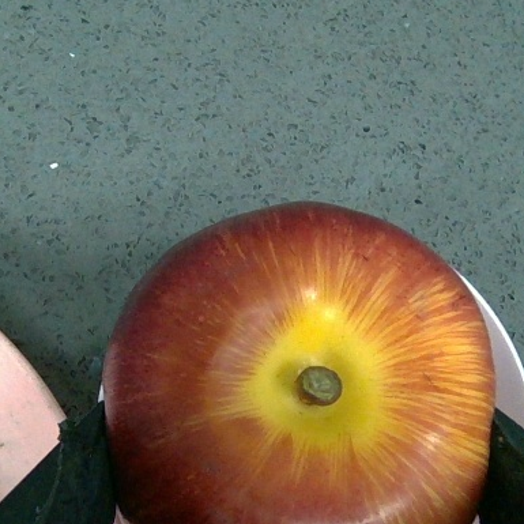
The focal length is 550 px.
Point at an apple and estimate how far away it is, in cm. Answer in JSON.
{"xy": [300, 377], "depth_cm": 8.3}
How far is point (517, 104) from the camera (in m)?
0.239
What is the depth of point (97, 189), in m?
0.191
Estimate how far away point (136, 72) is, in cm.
20.6
